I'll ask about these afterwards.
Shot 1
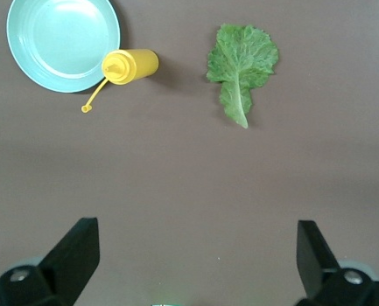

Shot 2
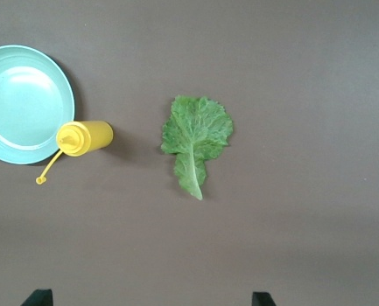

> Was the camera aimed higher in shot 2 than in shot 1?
yes
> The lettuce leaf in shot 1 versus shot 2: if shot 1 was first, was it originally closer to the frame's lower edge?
no
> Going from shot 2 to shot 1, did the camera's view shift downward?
yes
